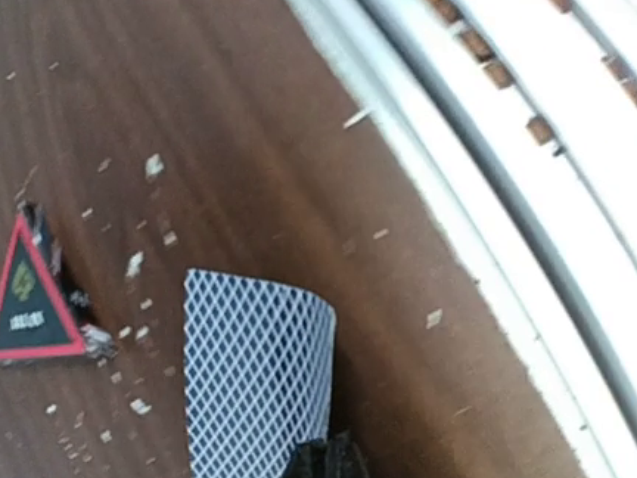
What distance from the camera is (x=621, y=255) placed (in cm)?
10.9

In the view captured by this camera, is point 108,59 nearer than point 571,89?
No

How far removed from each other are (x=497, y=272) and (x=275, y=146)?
7.1 centimetres

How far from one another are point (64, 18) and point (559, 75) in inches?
7.63

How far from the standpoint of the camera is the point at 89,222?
16.3 centimetres

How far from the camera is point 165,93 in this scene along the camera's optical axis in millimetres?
157

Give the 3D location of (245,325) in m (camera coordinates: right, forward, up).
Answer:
(-0.017, 0.115, -0.020)

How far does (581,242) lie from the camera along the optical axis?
113 mm

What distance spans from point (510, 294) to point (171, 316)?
0.099 metres

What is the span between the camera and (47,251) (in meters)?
0.161

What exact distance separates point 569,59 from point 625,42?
1.8 centimetres

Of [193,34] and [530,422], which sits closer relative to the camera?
[530,422]

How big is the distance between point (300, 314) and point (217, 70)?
8.5 cm

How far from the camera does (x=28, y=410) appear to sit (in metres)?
0.168

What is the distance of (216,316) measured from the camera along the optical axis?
0.391ft

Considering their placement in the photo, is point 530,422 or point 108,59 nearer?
point 530,422

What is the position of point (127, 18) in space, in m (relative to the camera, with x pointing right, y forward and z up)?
(-0.074, 0.167, 0.083)

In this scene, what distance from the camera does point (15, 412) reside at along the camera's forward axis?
17.0 cm

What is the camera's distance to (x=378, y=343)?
5.03 inches

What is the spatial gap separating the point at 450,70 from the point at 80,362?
155 millimetres

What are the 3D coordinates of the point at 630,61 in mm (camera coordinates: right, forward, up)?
(85, 110, 47)
